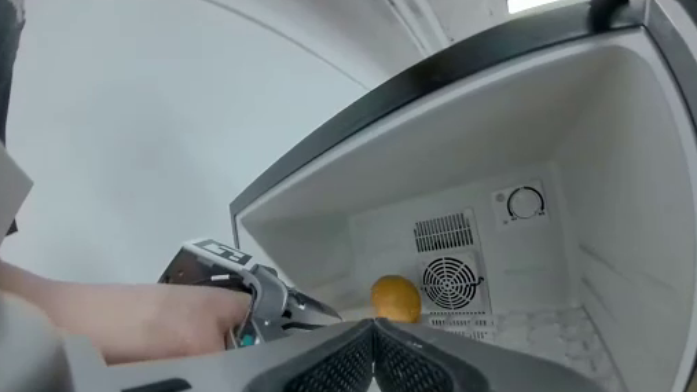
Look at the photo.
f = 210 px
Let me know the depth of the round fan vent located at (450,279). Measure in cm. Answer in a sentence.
Seen from the camera, the round fan vent located at (450,279) lies at a depth of 27.1 centimeters.

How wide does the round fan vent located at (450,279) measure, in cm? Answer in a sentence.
To fit around the round fan vent located at (450,279), the fingers should spread 7.9 centimeters.

